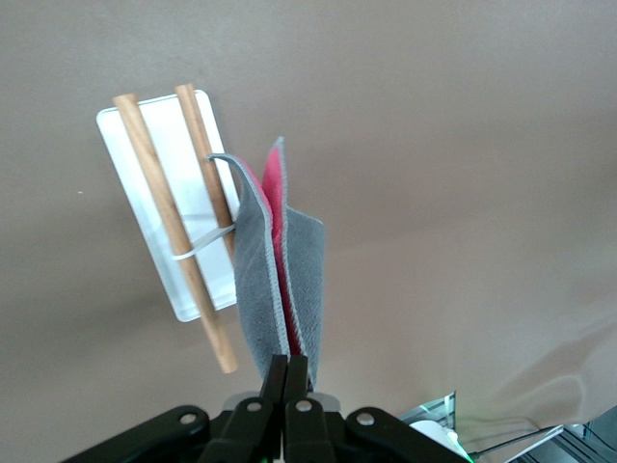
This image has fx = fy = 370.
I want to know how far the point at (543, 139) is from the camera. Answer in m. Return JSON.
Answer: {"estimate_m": 0.572}
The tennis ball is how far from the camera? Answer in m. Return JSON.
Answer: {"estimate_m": null}
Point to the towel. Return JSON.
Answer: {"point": [279, 279]}
